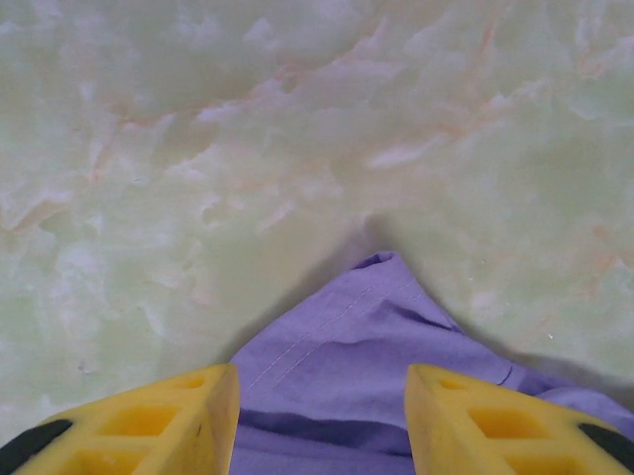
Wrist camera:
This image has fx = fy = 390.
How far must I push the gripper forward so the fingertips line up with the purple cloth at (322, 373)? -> 48 millimeters
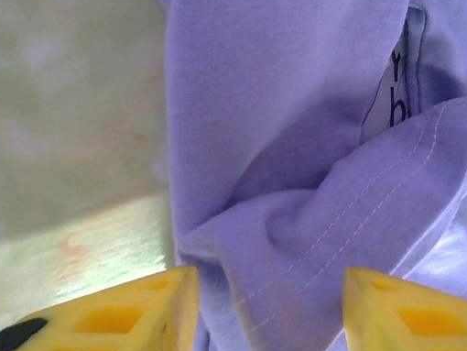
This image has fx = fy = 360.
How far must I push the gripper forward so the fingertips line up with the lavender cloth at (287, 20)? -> 43 millimeters
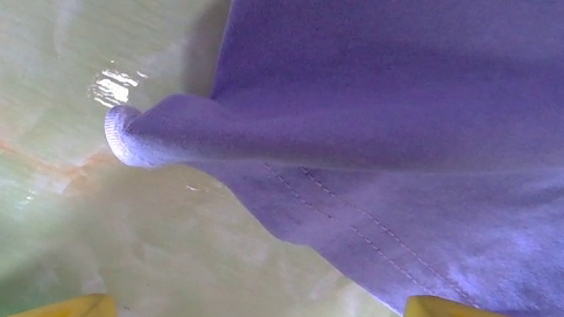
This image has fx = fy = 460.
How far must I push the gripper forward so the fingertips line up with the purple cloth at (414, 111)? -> 37 millimeters
